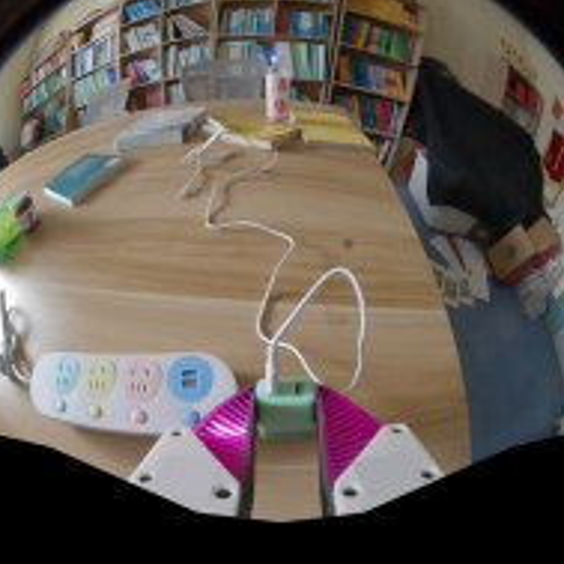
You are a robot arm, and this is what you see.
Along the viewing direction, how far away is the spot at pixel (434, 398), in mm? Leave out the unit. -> 224
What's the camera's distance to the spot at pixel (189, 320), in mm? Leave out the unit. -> 268
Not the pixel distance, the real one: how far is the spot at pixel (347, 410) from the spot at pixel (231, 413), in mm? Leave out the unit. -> 56
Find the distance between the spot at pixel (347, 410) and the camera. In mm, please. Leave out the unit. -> 112
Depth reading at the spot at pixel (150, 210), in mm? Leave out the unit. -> 381
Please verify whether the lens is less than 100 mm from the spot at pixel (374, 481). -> Yes.
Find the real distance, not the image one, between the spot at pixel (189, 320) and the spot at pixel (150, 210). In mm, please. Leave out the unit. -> 228
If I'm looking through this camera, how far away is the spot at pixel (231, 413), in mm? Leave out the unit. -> 110
